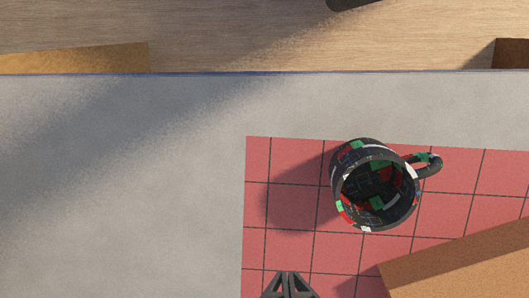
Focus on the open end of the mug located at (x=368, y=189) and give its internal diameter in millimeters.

~66 mm

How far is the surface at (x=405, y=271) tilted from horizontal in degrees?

~90°

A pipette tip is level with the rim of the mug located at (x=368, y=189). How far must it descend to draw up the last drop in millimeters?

~59 mm

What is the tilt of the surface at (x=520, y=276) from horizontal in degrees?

~0°

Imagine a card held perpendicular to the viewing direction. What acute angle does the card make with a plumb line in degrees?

~72°

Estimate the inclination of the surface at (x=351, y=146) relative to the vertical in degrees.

~3°

